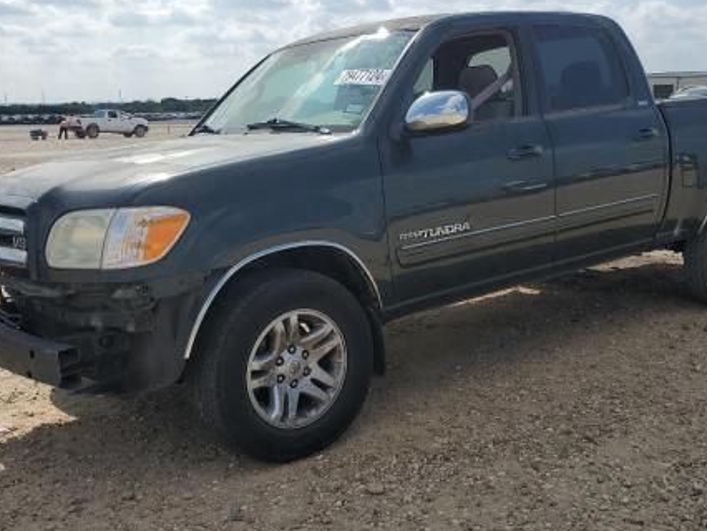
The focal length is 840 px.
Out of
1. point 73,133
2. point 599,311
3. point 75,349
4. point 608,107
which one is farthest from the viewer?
point 73,133

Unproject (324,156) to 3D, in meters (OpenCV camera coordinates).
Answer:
(-0.13, -0.50, 3.87)

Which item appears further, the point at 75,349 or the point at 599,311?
the point at 599,311

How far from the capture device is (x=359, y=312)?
3914mm

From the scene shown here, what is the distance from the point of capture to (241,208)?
360cm

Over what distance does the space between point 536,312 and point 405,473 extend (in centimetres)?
274

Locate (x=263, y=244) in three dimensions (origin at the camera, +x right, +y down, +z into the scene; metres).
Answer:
(-0.39, -0.09, 3.66)

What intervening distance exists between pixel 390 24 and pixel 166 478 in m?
2.69

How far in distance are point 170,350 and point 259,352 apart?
1.31ft

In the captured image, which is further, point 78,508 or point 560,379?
point 560,379

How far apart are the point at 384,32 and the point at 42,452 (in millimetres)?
2795

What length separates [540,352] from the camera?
5.24 m

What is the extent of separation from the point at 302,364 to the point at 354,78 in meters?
1.55

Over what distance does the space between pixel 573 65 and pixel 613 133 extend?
19.0 inches

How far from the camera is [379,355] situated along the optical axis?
4119 millimetres

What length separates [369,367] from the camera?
4.00 meters

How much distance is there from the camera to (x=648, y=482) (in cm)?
353

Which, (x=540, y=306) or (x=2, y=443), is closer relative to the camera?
(x=2, y=443)

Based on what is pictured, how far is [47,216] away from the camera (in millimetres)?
3553

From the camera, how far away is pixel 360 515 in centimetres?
339

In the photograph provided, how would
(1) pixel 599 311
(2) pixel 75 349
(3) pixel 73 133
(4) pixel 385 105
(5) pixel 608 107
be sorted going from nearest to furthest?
(2) pixel 75 349
(4) pixel 385 105
(5) pixel 608 107
(1) pixel 599 311
(3) pixel 73 133

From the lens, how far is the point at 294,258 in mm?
3903

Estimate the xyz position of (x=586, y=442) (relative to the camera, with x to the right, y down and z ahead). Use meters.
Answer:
(1.09, 0.82, 3.93)
